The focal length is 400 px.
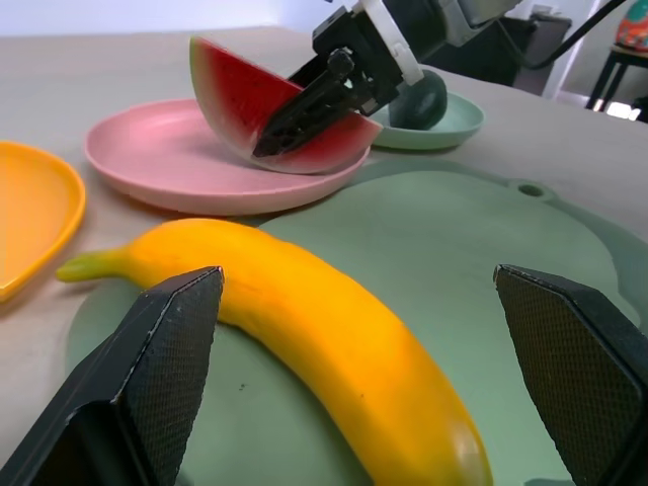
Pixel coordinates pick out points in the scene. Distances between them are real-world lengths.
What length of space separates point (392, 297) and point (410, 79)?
139mm

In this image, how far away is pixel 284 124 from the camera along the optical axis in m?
0.21

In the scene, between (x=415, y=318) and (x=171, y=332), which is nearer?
(x=171, y=332)

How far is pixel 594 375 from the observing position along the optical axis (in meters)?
0.06

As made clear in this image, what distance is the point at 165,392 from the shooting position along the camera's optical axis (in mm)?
64

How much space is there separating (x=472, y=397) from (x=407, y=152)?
263 mm

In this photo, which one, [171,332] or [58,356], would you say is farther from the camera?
[58,356]

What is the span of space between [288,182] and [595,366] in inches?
7.34

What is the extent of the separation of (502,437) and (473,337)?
0.079 feet

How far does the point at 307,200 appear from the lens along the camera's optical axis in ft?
0.67

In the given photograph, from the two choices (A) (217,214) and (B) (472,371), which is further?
(A) (217,214)

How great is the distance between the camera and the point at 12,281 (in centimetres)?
13.6

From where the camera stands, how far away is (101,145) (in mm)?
229

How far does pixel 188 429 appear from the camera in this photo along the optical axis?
0.08m

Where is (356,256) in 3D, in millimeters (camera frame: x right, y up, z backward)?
(12, -4, -141)

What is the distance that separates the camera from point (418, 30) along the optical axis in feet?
0.64

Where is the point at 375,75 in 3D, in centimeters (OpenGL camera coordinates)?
(2.5, 8.4, -19.8)
